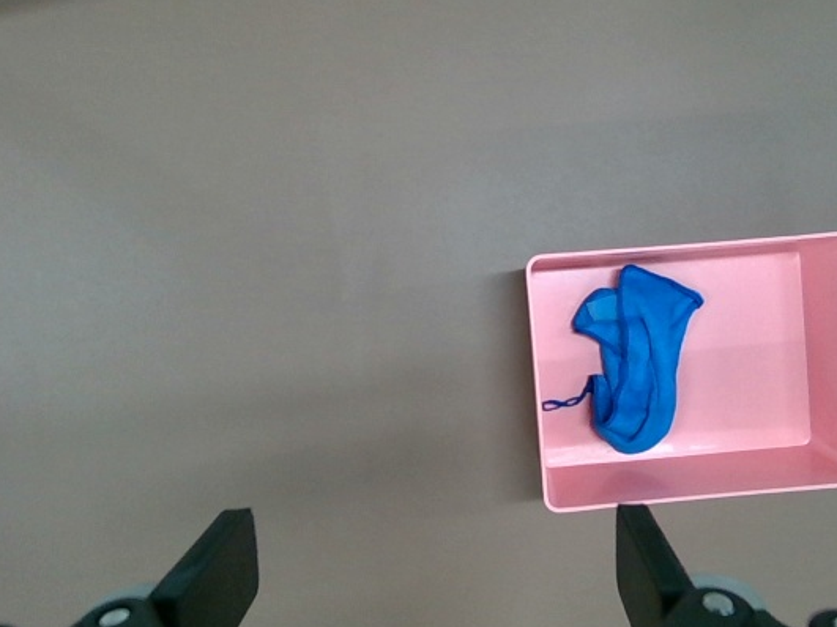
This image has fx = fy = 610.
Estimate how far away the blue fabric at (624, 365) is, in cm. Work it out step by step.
Physical size ≈ 18.1 cm
Edge pixels: (601, 437), (655, 272)
Size in pixels = √((655 − 601)² + (437 − 272)²) = 174 px
Depth = focal length × physical size ÷ size in pixels = 610 × 18.1 ÷ 174 = 63.5 cm
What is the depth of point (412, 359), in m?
0.660
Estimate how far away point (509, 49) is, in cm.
65.1
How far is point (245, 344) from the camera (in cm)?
65.8
